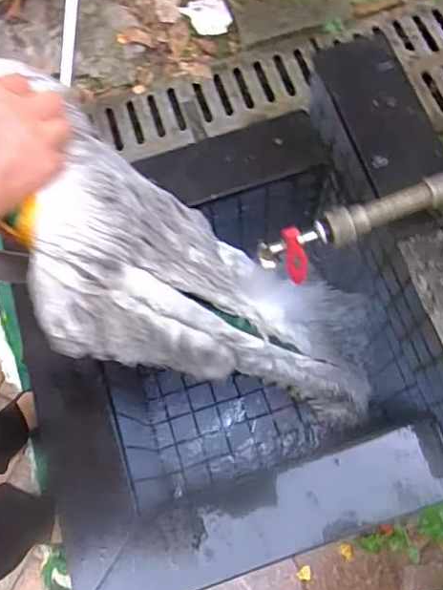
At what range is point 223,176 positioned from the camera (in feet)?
2.748

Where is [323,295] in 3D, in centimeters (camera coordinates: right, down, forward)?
(15.9, 0.1, 82.7)

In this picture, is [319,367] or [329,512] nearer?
[319,367]

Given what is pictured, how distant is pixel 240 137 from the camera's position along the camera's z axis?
2.823ft

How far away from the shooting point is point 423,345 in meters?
0.680

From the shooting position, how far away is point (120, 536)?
71.1cm

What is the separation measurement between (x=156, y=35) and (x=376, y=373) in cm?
96.5

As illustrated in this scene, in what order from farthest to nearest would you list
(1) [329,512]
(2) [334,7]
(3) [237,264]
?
(2) [334,7]
(1) [329,512]
(3) [237,264]

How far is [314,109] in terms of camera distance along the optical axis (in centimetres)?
84.4

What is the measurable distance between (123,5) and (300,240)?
1.057m

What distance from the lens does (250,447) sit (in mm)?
1021

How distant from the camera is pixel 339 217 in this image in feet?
1.909

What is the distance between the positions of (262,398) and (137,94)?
77.9 centimetres

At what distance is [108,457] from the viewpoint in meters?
0.745

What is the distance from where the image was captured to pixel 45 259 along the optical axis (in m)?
0.354

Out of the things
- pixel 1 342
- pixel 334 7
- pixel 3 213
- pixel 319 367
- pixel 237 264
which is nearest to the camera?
pixel 3 213

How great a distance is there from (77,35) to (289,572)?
1.283 meters

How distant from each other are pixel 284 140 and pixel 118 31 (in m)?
0.716

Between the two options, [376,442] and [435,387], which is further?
[376,442]

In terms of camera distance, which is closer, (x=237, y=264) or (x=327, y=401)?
(x=237, y=264)

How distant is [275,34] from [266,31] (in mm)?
22

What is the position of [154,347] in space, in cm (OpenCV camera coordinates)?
(-6.2, 4.8, 49.4)

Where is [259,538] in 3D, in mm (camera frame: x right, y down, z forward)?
(67, 432, 930)
